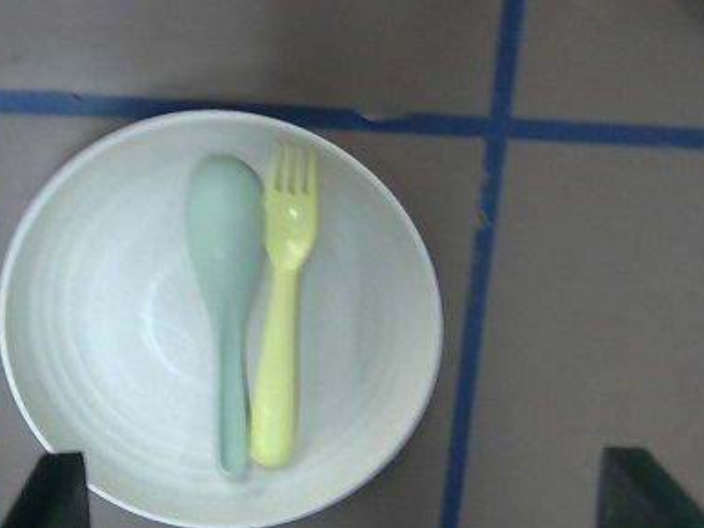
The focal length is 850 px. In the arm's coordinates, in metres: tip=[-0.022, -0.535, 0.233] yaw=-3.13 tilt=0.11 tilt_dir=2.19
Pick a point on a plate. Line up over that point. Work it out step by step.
Plate: at (106, 343)
Where the gripper would land: (283, 195)
Offset right in the picture ≈ -0.085 m
Offset up in the picture ≈ -0.071 m
Picture right, in the arm's axes = (cos(yaw), sin(yaw)) = (cos(-3.13), sin(-3.13)) = (-1.000, -0.012)
Picture up, in the arm's axes = (-sin(yaw), cos(yaw)) = (0.012, -1.000)
Move = offset right * picture right + offset up * picture up = -0.085 * (-1.000, -0.012) + (-0.071) * (0.012, -1.000) = (0.084, 0.072) m
Goal = tip + move = (-0.022, -0.535) + (0.084, 0.072) = (0.062, -0.463) m
Length of the move = sqrt(0.084^2 + 0.072^2) = 0.111 m
Lined up already (within 0.02 m)? 0.111 >= 0.02, so no
